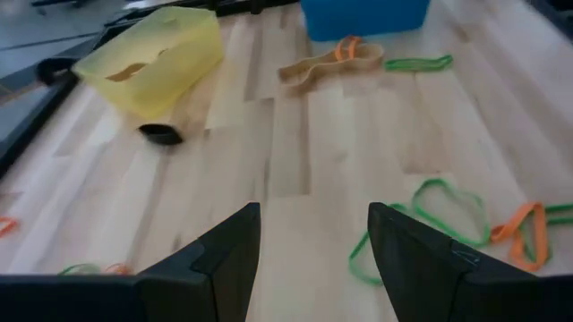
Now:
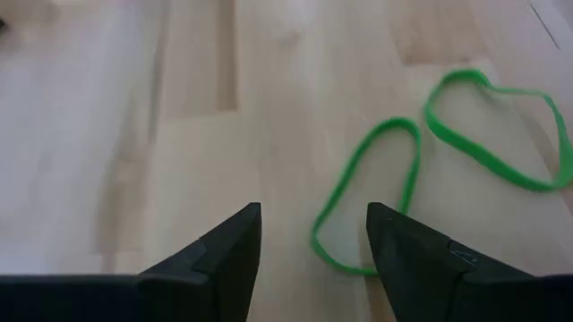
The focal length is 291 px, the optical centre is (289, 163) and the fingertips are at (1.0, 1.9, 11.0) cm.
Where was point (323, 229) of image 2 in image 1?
[355, 257]
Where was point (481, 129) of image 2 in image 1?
[443, 213]
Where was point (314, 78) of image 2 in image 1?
[353, 179]
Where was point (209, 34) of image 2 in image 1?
[295, 151]
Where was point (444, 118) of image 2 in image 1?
[425, 207]
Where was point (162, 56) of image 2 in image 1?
[269, 162]
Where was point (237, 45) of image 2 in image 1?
[310, 158]
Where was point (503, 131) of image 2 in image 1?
[456, 215]
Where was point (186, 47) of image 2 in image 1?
[282, 158]
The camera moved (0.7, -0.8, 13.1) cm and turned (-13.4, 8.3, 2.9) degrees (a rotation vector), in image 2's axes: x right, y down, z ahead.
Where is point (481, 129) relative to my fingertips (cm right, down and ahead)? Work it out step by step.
In image 1: (443, 213)
Lens distortion: small
Without the rotation = (443, 213) rotated by (13.4, -8.3, -2.9) degrees = (392, 137)
Disparity in x = 392 − 481 = -89 px
Pixels from centre = 392 − 289 = 103 px
Depth = (focal length × move right − pixels from centre × move ahead) / disparity = (291 × 0.7 − 103 × 13.1) / (-89) = (203.7 − 1349.3) / (-89) = -1145.6 / (-89) = 12.9 cm
Right of the camera = (x − centre x) × depth / focal length = (481 − 289) × 12.9 / 291 = 8.5 cm
Down from the camera = (y − centre y) × depth / focal length = (129 − 163) × 12.9 / 291 = -1.5 cm
Offset = (right, down, depth) − fingertips = (8.5, -1.5, 12.9) − (1.0, 1.9, 11.0) = (7.5, -3.4, 1.9) cm
Between the fingers? no
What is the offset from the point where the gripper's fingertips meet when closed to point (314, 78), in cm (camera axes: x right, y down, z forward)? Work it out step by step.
In image 1: (353, 179)
Lens distortion: small
Without the rotation = (353, 179) rotated by (13.4, -8.3, -2.9) degrees = (309, 108)
Disparity in y = 108 − 78 = 30 px
Pixels from centre = 108 − 163 = -55 px
Depth = (focal length × move down − pixels from centre × move ahead) / disparity = (291 × (-0.8) − (-55) × 13.1) / 30 = (-232.8 − (-720.5)) / 30 = 487.7 / 30 = 16.3 cm
Right of the camera = (x − centre x) × depth / focal length = (314 − 289) × 16.3 / 291 = 1.4 cm
Down from the camera = (y − centre y) × depth / focal length = (78 − 163) × 16.3 / 291 = -4.8 cm
Offset = (right, down, depth) − fingertips = (1.4, -4.8, 16.3) − (1.0, 1.9, 11.0) = (0.4, -6.7, 5.3) cm
Between the fingers? no
